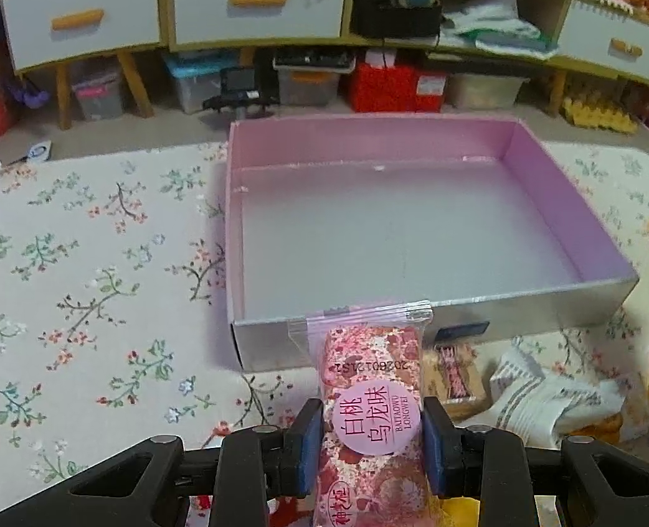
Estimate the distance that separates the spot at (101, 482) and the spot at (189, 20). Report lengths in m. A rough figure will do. 1.01m
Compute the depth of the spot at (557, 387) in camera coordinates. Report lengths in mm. 203mm
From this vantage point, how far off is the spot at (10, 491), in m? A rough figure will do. 0.19m
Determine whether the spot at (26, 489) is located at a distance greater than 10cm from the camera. Yep
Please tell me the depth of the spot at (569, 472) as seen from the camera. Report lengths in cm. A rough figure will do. 8cm
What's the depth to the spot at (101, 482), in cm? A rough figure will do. 8cm
